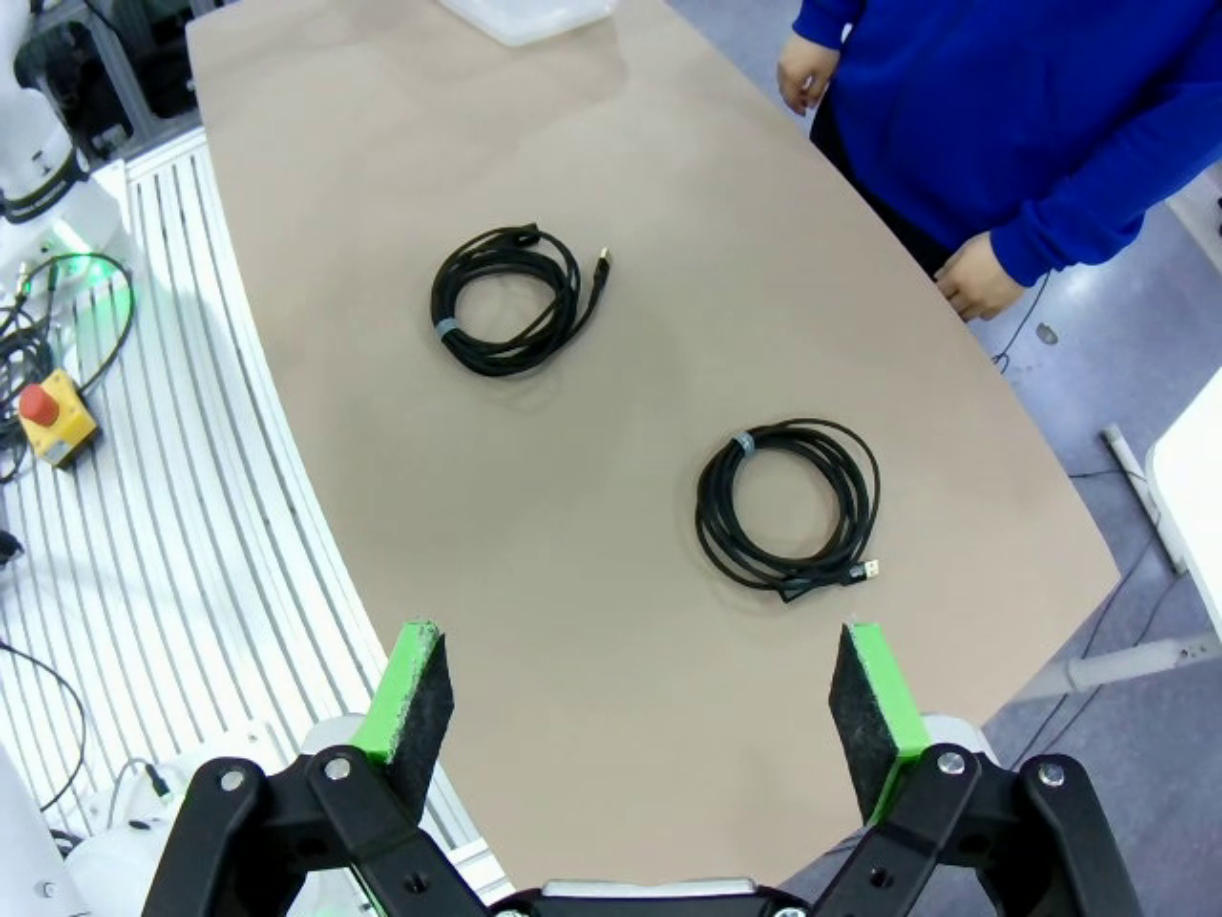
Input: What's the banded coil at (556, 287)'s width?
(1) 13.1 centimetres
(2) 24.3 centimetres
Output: (1)
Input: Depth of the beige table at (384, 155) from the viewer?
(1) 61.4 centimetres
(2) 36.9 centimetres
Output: (1)
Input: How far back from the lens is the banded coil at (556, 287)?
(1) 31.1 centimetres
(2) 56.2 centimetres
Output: (2)
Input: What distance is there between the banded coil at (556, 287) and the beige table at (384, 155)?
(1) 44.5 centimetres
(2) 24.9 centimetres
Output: (2)
